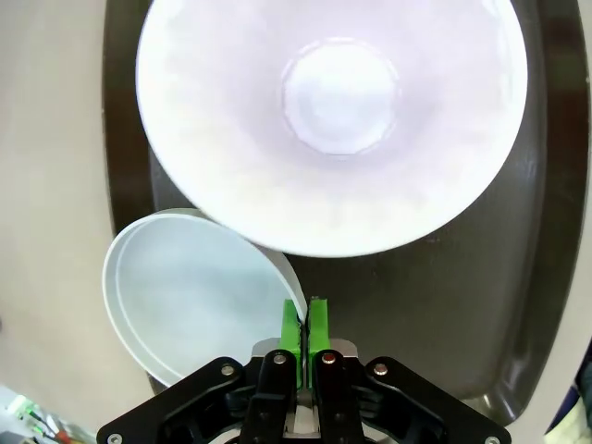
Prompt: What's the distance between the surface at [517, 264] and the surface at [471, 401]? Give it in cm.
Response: 11.7 centimetres

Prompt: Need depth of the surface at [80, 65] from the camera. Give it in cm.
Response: 18.9 centimetres

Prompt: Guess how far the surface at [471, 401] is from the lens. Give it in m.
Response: 0.215 metres

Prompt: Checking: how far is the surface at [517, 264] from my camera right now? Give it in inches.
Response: 7.2 inches

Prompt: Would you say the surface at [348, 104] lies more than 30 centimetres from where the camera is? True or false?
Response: false

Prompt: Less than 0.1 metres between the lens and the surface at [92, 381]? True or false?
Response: false

